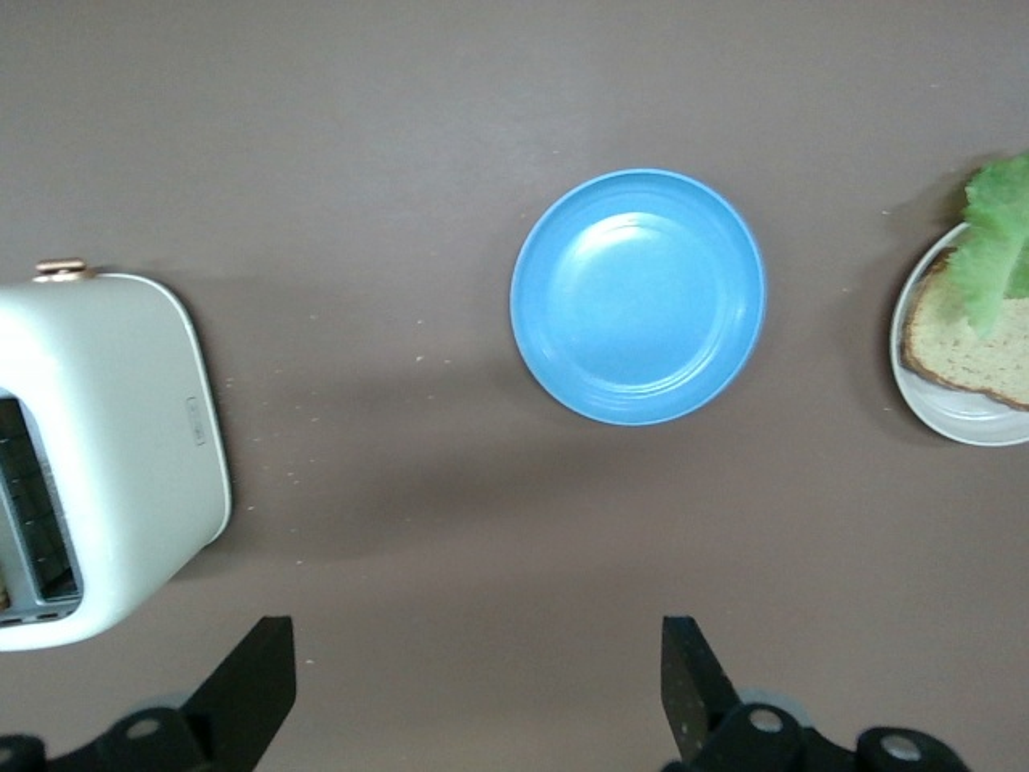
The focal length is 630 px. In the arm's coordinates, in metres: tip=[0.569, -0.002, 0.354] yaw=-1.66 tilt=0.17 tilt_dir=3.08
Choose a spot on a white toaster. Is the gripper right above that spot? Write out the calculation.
White toaster: at (116, 494)
Spot straight below the gripper: (504, 357)
Error right in the picture ≈ -0.236 m
Error up in the picture ≈ -0.047 m
Picture right, in the arm's axes = (cos(yaw), sin(yaw)) = (cos(-1.66), sin(-1.66)) = (-0.089, -0.996)
Picture up, in the arm's axes = (-sin(yaw), cos(yaw)) = (0.996, -0.089)
Move = error right · picture right + error up · picture up = -0.236 · (-0.089, -0.996) + (-0.047) · (0.996, -0.089) = (-0.026, 0.239) m
Goal = tip + move = (0.569, -0.002) + (-0.026, 0.239) = (0.543, 0.237) m
Distance to move = √((-0.026)² + 0.239²) = 0.240 m
Lined up (within 0.02 m)? 0.240 ≥ 0.02, so no
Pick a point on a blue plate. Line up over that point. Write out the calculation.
Blue plate: at (637, 285)
Spot straight below the gripper: (504, 357)
Error right in the picture ≈ 0.108 m
Error up in the picture ≈ 0.057 m
Picture right, in the arm's axes = (cos(yaw), sin(yaw)) = (cos(-1.66), sin(-1.66)) = (-0.089, -0.996)
Picture up, in the arm's axes = (-sin(yaw), cos(yaw)) = (0.996, -0.089)
Move = error right · picture right + error up · picture up = 0.108 · (-0.089, -0.996) + 0.057 · (0.996, -0.089) = (0.047, -0.113) m
Goal = tip + move = (0.569, -0.002) + (0.047, -0.113) = (0.616, -0.115) m
Distance to move = √(0.047² + (-0.113)²) = 0.122 m
Lined up before moving (within 0.02 m)? 0.122 ≥ 0.02, so no
